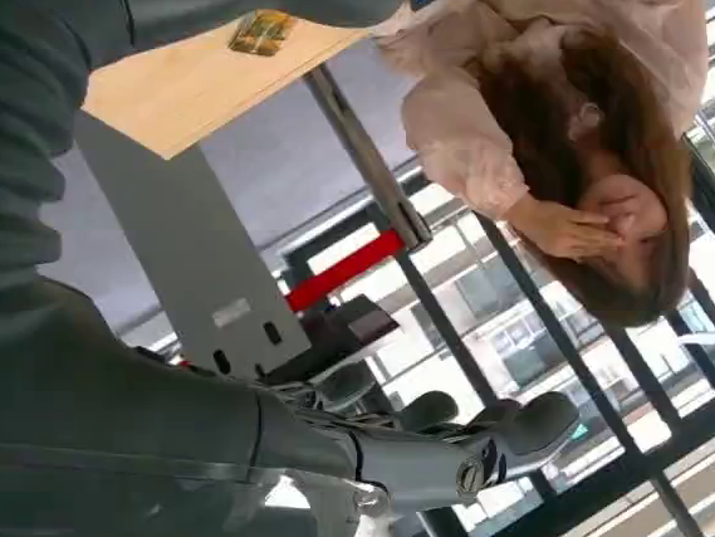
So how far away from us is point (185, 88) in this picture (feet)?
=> Approx. 1.9 feet
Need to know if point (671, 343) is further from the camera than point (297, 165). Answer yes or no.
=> Yes
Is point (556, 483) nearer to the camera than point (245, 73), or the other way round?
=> Point (245, 73)
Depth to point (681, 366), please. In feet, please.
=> Approx. 10.7 feet
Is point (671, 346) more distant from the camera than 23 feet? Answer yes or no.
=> No
